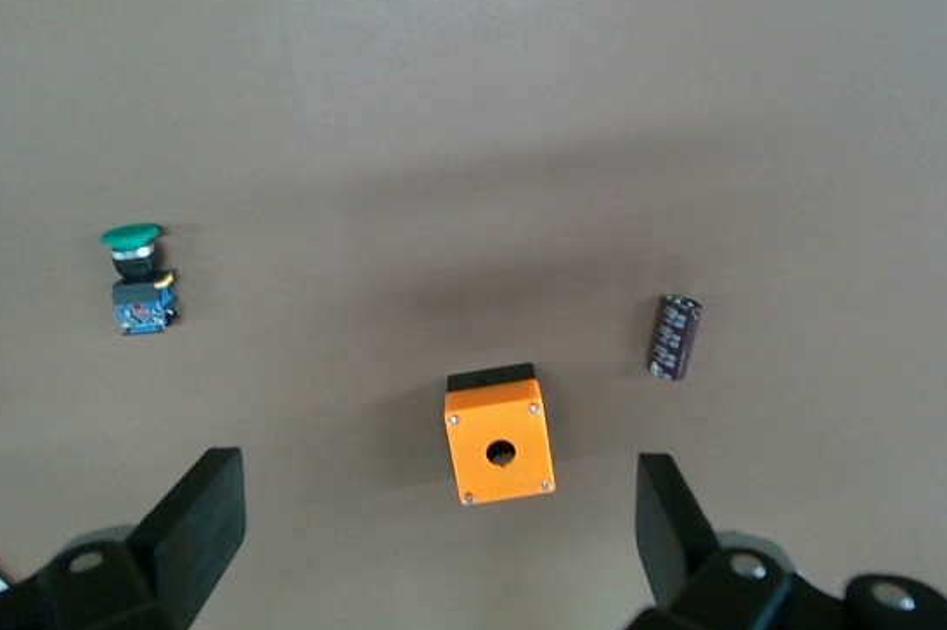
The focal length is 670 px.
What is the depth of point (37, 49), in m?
0.470
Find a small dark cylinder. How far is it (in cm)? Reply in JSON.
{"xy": [676, 336], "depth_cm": 51.6}
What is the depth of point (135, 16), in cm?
46.7
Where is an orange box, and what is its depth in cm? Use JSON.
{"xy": [499, 447], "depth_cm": 50.5}
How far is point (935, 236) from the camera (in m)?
0.530
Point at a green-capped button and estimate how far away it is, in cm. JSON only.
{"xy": [137, 277], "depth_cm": 49.1}
